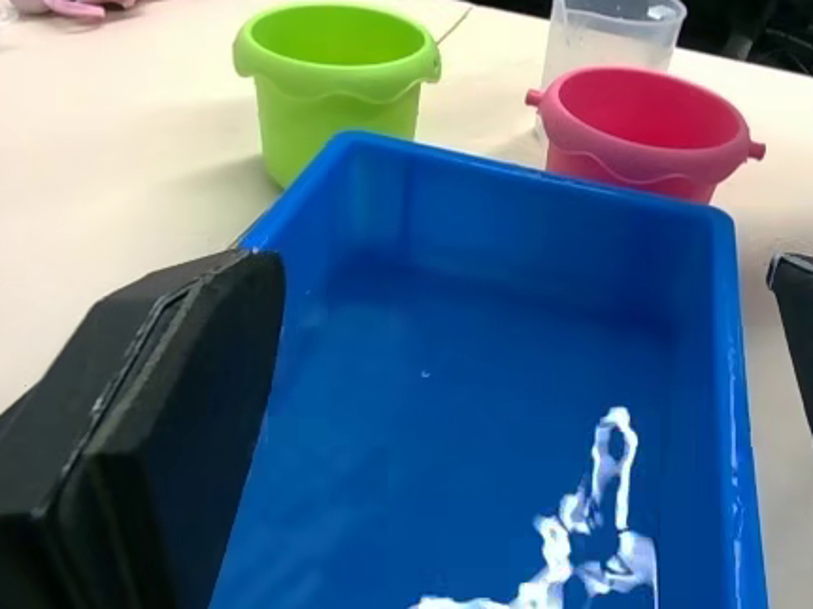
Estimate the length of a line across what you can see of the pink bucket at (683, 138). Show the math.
Physical size ≈ 12.3 cm
Edge pixels: (538, 108), (763, 155)
Apparent size = √((763 - 538)² + (155 - 108)²) = 230 px
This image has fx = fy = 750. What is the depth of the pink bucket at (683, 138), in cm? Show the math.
Distance from the camera = focal length × physical size / apparent size = 750 × 12.3 / 230 = 40.1 cm
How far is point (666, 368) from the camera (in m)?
0.350
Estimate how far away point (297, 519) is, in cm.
26.5
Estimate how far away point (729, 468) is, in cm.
22.5
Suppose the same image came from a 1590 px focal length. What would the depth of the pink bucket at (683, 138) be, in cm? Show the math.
Distance from the camera = focal length × physical size / apparent size = 1590 × 12.3 / 230 = 85.0 cm
